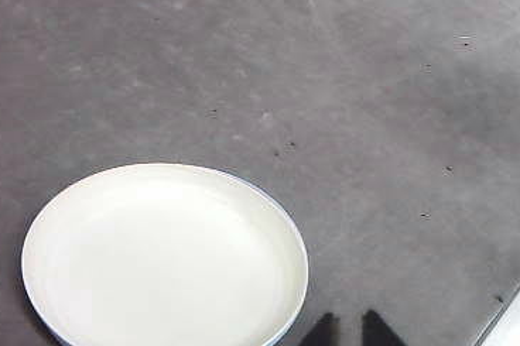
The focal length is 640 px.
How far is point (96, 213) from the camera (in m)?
0.522
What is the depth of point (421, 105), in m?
0.746
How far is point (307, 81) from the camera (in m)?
0.727
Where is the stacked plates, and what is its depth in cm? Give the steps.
Location: (166, 269)
Endpoints: (21, 273), (308, 273)
Size in pixels = 308 - 21 = 287 px
True size ≈ 20.9 cm
Depth = focal length × true size / size in pixels = 640 × 20.9 / 287 = 46.6 cm
